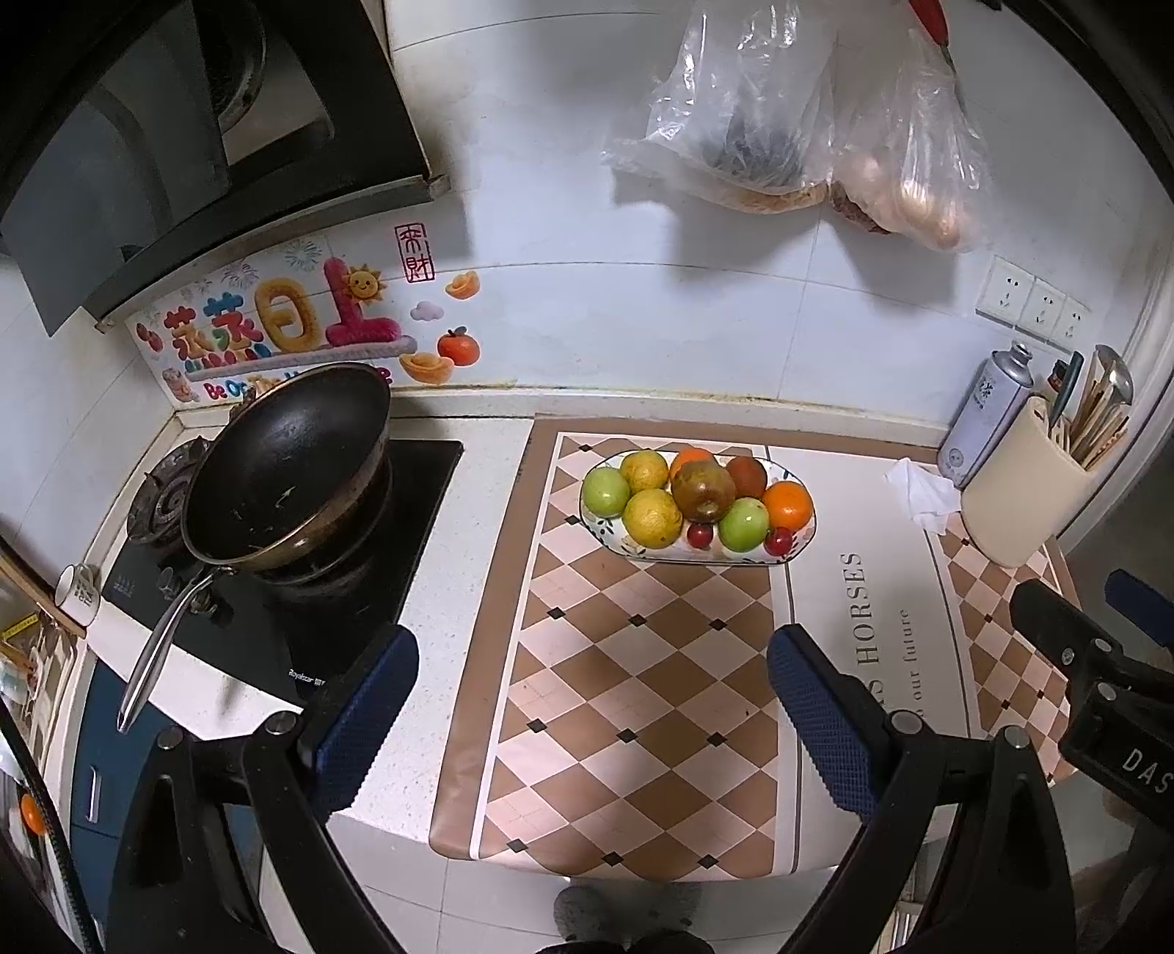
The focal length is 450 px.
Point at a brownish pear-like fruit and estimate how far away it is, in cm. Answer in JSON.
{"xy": [702, 489], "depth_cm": 42.8}
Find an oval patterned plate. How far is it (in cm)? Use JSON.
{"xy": [734, 555], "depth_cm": 46.7}
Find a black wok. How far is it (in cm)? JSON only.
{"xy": [290, 470], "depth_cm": 50.6}
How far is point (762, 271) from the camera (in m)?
0.44
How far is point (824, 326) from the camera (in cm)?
47.9
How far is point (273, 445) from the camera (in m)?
0.51
